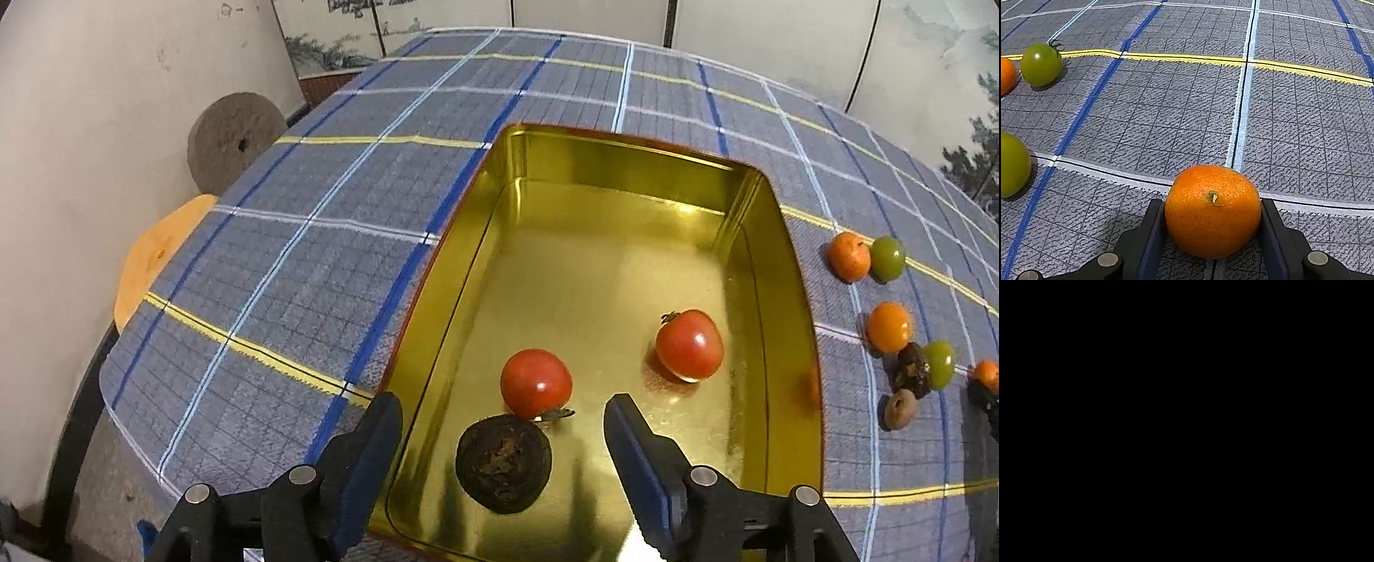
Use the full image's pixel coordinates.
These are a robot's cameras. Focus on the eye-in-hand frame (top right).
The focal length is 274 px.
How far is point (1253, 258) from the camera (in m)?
0.112
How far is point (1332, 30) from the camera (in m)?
0.244
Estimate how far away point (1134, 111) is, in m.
0.173
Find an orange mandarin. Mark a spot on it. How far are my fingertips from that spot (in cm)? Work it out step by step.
Where the fingertips would meet: at (1211, 212), depth: about 12.9 cm
Orange mandarin: at (1212, 218), depth: about 9.7 cm
Ahead = object depth - fingertip depth = 9.7 - 12.9 = -3.2 cm
Right of the fingertips: about 0.0 cm
Down from the fingertips: about -0.7 cm
Distance = sqrt(ahead^2 + right^2 + down^2) = sqrt((-3.2)^2 + 0.0^2 + (-0.7)^2) = 3.3 cm
